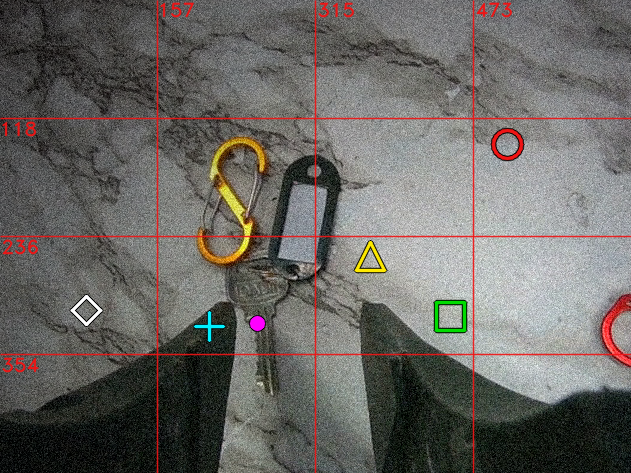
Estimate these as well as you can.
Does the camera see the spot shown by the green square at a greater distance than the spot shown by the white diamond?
No.
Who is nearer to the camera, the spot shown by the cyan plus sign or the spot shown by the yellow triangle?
The spot shown by the cyan plus sign.
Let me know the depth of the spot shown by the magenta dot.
0.174 meters.
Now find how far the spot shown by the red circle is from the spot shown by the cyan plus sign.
0.123 meters.
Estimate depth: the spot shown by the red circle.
0.170 meters.
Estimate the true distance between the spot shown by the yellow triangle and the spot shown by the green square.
0.035 meters.
